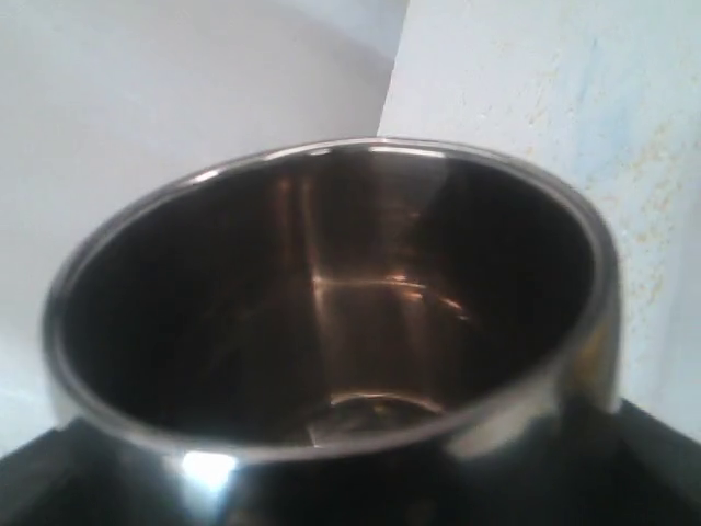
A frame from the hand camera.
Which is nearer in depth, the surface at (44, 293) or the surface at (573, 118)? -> That's the surface at (573, 118).
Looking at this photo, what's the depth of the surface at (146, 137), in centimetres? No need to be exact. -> That's 48 centimetres.
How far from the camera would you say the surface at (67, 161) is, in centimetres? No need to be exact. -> Roughly 45 centimetres from the viewpoint.
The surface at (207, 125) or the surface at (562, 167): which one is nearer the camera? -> The surface at (562, 167) is closer.
